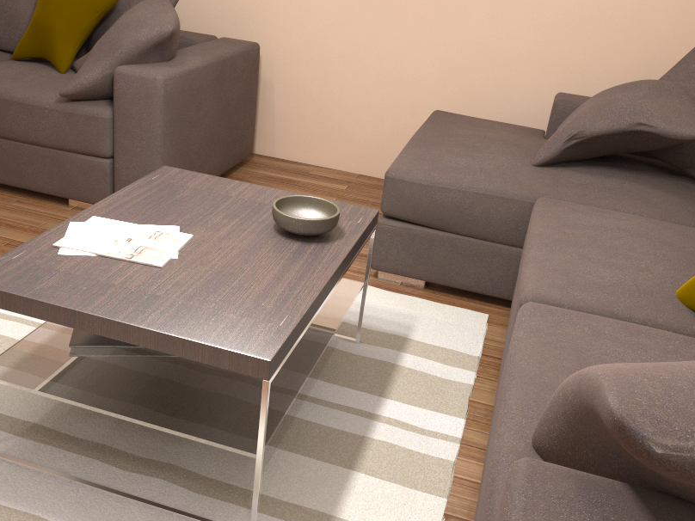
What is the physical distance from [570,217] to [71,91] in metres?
2.31

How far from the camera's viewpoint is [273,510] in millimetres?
2098

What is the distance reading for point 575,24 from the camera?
167 inches

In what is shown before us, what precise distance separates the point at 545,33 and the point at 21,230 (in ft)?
9.73

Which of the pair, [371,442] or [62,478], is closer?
[62,478]

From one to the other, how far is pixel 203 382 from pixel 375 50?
296 cm

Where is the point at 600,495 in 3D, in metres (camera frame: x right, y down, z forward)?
(0.38, 0.36, 1.17)

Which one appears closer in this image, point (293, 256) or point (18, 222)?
point (293, 256)

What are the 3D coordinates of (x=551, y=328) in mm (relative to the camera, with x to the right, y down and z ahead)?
(553, 185, 2086)

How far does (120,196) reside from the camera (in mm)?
2567

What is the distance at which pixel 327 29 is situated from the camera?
4.60 meters

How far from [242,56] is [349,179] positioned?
1.01 meters

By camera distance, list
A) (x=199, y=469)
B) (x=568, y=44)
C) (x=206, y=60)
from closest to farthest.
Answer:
(x=199, y=469), (x=206, y=60), (x=568, y=44)

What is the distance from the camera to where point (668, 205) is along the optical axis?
3.17m

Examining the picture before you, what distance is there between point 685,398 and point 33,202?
3.49 meters

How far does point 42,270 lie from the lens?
79.6 inches

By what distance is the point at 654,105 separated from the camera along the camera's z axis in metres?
3.22

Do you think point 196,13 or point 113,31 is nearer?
point 113,31

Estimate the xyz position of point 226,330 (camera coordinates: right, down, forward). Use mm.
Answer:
(-296, 171, 1859)

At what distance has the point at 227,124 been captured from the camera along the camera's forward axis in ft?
14.0

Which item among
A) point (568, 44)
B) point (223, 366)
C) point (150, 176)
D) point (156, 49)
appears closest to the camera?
point (223, 366)

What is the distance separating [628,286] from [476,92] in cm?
240

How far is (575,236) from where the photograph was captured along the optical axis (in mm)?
2699
